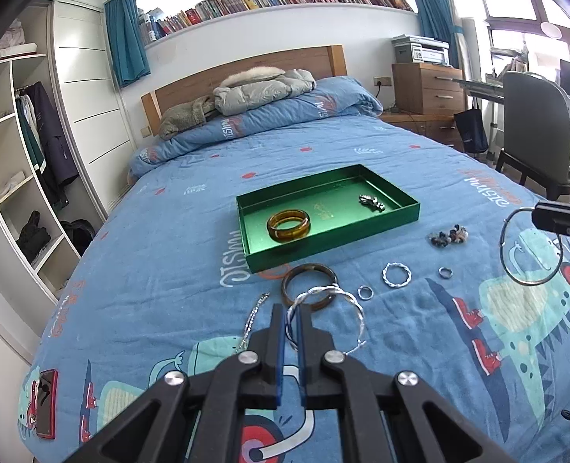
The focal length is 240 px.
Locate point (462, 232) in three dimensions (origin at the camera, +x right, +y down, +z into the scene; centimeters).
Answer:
(28.5, -0.4, 30.8)

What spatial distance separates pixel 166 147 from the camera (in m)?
1.20

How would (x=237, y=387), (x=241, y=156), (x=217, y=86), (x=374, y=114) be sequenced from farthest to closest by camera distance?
1. (x=217, y=86)
2. (x=374, y=114)
3. (x=241, y=156)
4. (x=237, y=387)

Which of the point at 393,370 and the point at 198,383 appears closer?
the point at 198,383

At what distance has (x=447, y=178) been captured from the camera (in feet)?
1.57

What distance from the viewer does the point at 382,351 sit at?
21.8 cm

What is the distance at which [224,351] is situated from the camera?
25.6cm

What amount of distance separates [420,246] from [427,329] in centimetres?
14.1

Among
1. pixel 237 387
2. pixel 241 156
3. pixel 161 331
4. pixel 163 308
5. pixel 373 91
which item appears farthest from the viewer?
pixel 373 91

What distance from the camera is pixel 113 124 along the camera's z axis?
4.361 ft

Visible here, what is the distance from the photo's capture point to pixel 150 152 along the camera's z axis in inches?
46.95

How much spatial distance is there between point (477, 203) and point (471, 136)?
147.3 centimetres

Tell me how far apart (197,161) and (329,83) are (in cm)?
96.7

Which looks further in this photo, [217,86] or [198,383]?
[217,86]

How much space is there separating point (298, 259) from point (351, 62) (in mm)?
1899

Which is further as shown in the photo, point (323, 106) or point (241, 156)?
point (323, 106)

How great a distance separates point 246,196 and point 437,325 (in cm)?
43.6

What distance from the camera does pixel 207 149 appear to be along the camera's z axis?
1216 millimetres

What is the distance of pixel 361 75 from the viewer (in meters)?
1.59

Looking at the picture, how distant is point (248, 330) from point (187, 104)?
1415 millimetres

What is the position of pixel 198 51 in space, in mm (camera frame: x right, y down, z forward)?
(-652, -1364, 1340)

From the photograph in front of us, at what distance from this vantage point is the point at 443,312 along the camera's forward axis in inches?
8.97

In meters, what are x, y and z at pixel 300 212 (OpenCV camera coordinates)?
(0.028, -0.035, 0.437)
